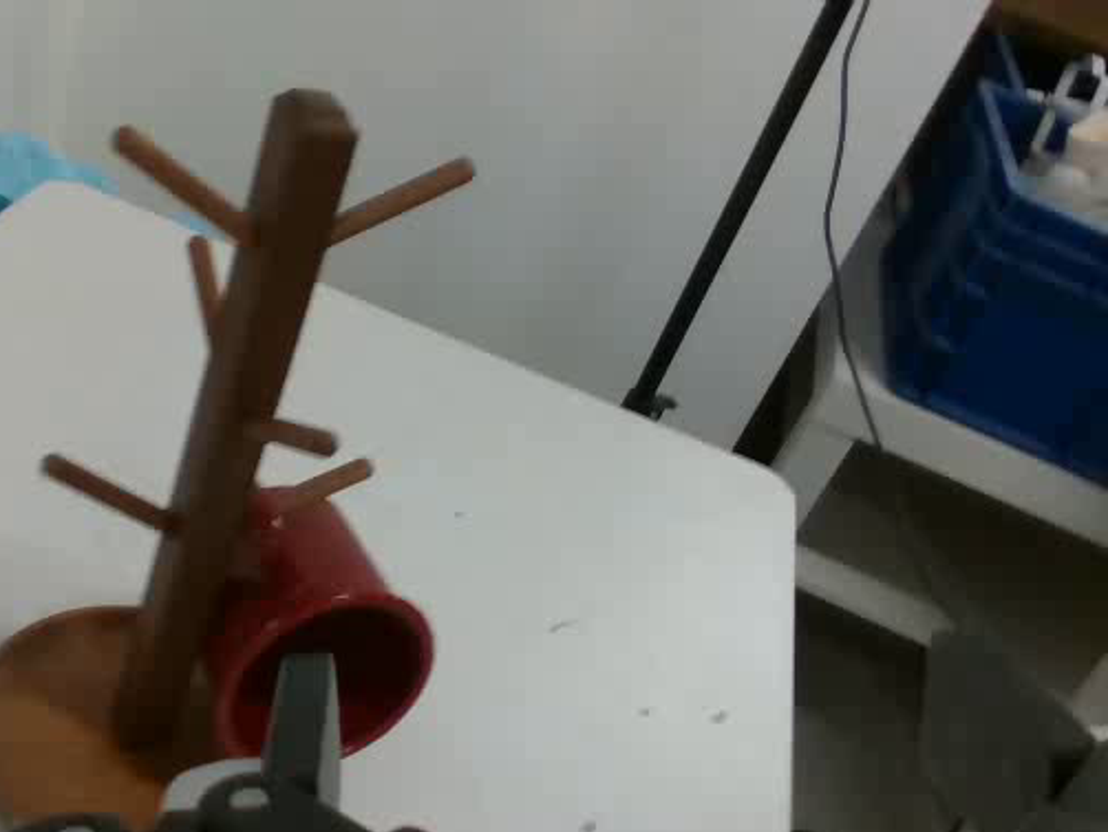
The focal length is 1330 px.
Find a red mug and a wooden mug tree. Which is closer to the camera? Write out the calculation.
Red mug: at (321, 596), depth ≈ 52.6 cm
Wooden mug tree: at (89, 711), depth ≈ 60.0 cm
Comparison: 52.6 < 60.0
Closer: red mug
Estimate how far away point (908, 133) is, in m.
1.221
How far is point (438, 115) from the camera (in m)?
1.281
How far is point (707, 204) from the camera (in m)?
1.290
